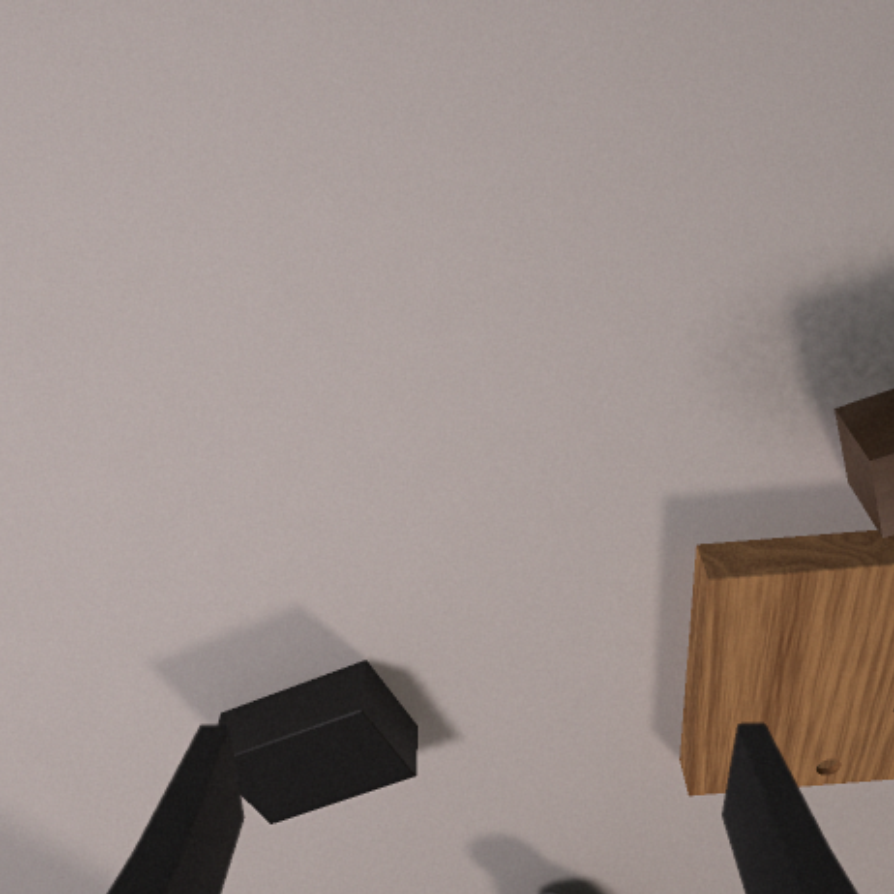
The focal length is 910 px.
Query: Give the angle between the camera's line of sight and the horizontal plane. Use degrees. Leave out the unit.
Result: 58
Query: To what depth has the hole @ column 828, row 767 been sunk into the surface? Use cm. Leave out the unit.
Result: 0.4
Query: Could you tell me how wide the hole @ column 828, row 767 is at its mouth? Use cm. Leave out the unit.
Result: 1.1
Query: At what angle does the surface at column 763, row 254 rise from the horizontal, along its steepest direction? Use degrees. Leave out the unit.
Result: 0
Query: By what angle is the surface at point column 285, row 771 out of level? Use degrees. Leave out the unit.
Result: 0
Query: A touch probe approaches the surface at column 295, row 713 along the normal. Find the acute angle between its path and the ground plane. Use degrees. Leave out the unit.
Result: 0
